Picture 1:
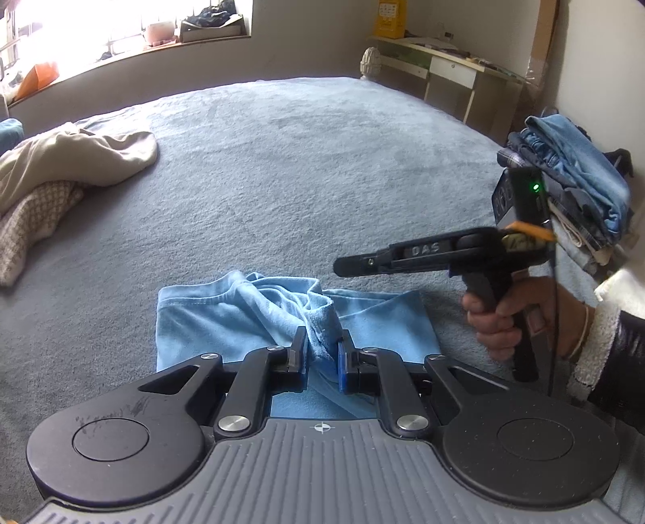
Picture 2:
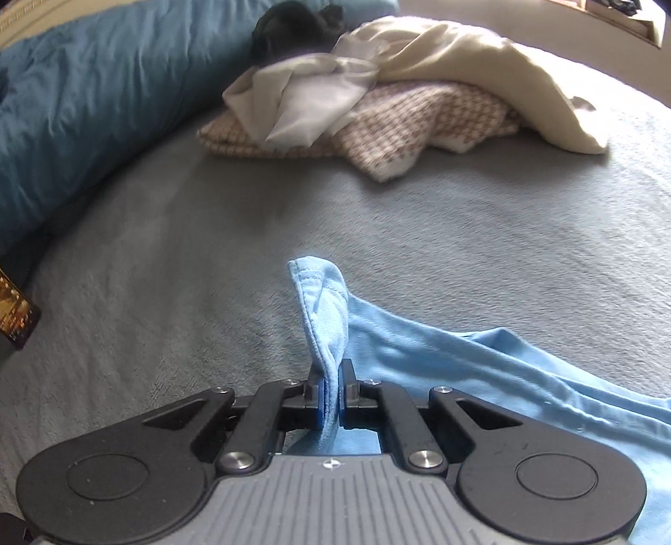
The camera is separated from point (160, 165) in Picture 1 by 438 mm.
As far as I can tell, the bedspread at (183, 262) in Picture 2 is 291 mm from the camera.
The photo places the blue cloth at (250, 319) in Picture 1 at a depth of 246 mm.
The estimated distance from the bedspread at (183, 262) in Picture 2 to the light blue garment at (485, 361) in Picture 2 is 274 mm.
